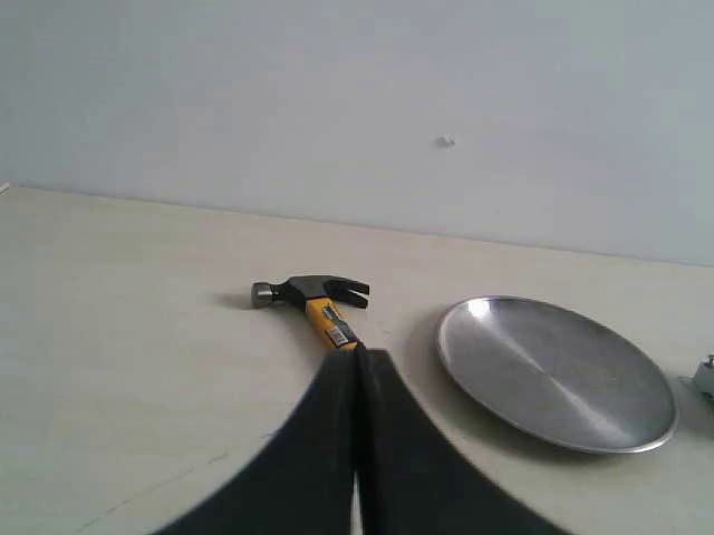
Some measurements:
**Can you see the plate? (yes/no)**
yes

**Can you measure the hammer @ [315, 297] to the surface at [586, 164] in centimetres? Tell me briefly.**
approx 40.8 centimetres

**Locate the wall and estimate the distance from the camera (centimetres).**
[336, 100], 64.7 centimetres

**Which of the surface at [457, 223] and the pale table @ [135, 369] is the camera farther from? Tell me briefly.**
The more distant is the surface at [457, 223].

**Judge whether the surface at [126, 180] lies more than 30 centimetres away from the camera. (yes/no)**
yes

